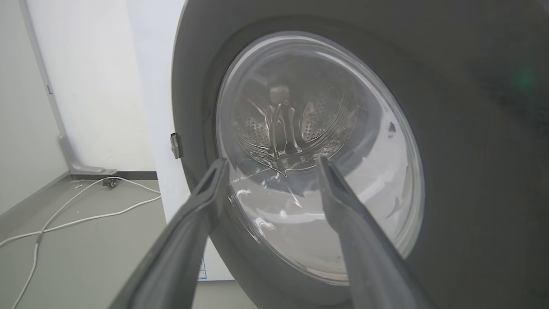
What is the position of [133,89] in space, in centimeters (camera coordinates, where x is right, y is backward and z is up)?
(-59.9, -93.5, 27.7)

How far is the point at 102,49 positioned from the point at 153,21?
2.445 ft

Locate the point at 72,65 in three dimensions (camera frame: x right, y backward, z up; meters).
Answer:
(-0.836, -0.881, 0.366)

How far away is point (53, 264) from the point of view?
0.678 metres

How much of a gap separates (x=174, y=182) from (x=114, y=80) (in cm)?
74.0

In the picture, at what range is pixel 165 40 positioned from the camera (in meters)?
0.361

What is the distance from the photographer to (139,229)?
83.2 centimetres

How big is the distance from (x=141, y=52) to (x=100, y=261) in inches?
27.37

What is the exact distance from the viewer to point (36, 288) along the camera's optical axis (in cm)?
60.0

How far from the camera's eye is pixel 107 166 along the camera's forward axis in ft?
3.588

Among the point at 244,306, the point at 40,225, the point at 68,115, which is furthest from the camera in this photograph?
the point at 68,115

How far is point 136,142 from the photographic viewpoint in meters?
1.051

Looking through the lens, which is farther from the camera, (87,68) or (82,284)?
(87,68)

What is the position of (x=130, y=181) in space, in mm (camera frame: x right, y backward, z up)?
(-727, -1120, -136)

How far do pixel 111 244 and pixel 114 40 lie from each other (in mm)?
771

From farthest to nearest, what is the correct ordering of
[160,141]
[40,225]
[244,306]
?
[40,225]
[244,306]
[160,141]

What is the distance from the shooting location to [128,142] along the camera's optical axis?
104.8 cm

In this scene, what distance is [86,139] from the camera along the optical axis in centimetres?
102.5

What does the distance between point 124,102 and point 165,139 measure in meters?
0.722

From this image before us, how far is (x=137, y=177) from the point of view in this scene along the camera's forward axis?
113.1 cm

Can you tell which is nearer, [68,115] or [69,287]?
[69,287]

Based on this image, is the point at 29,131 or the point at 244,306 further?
the point at 29,131

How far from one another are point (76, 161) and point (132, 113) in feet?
1.310
